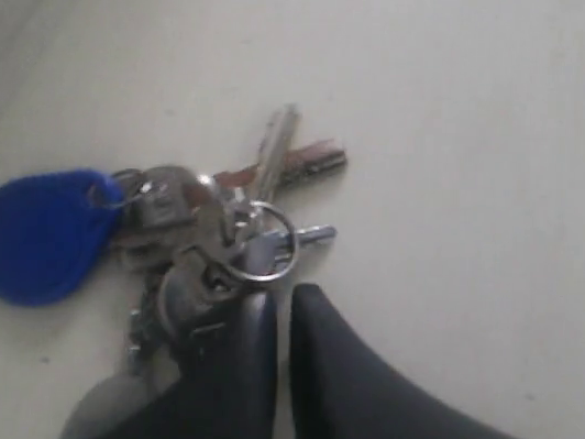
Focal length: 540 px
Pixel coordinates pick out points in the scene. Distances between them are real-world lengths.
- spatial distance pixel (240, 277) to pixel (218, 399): 4.6 cm
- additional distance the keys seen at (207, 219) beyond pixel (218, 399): 4.7 cm
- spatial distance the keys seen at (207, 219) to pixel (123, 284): 2.7 cm
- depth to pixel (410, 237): 13.0 cm
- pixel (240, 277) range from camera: 11.5 cm
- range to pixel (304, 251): 12.8 cm
